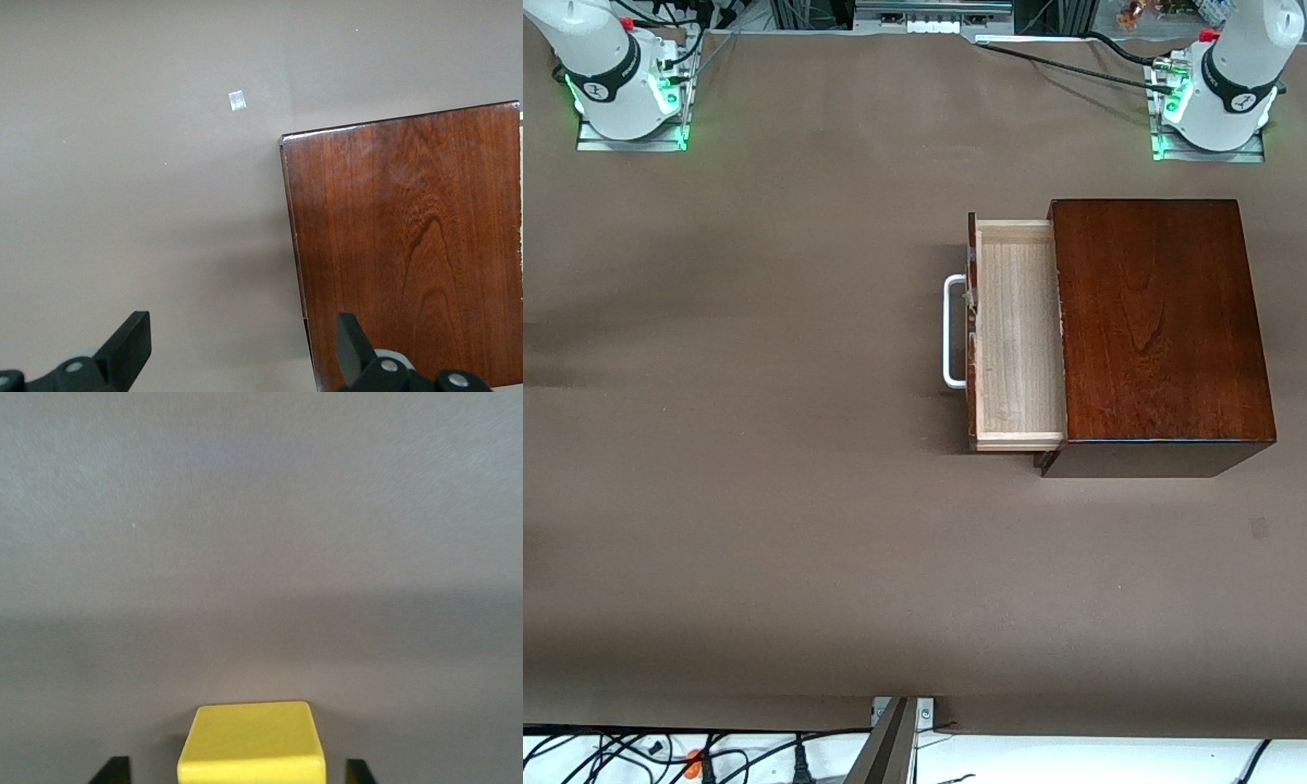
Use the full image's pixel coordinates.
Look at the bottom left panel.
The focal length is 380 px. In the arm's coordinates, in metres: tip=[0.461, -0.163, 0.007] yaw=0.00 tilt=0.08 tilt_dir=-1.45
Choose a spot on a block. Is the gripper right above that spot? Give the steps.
Block: at (253, 774)
Where the gripper would land: (242, 770)
Offset right in the picture ≈ 0.006 m
Offset up in the picture ≈ 0.017 m
Picture right, in the arm's axes = (cos(yaw), sin(yaw)) = (cos(0.00), sin(0.00)) = (1.000, 0.000)
Picture up, in the arm's axes = (-sin(yaw), cos(yaw)) = (0.000, 1.000)
Move = offset right · picture right + offset up · picture up = 0.006 · (1.000, 0.000) + 0.017 · (0.000, 1.000) = (0.006, 0.017) m
Target = tip + move = (0.461, -0.163) + (0.006, 0.017) = (0.467, -0.146) m
Length of the move = √(0.006² + 0.017²) = 0.018 m
Lined up (within 0.02 m)? 0.018 < 0.02, so yes
